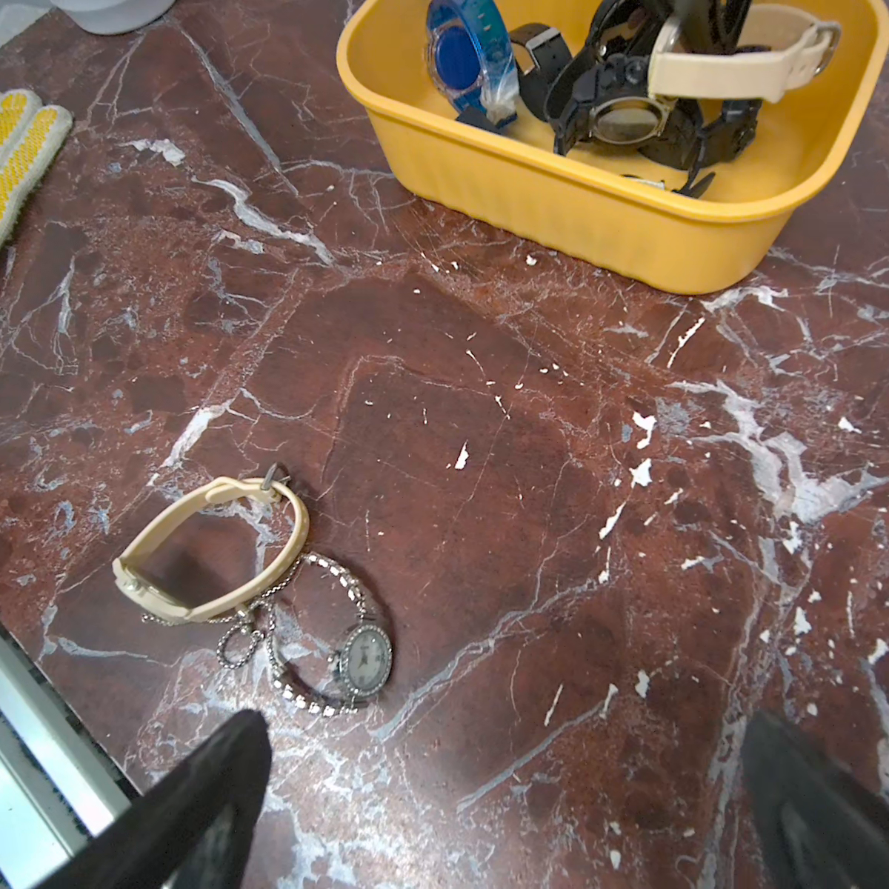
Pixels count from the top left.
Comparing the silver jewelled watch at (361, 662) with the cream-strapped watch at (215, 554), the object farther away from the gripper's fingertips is the cream-strapped watch.
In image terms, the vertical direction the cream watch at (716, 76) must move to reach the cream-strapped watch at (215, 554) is down.
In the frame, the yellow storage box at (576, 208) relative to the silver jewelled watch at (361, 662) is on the right.
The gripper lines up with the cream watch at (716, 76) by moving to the right.
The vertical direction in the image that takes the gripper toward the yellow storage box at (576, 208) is up.
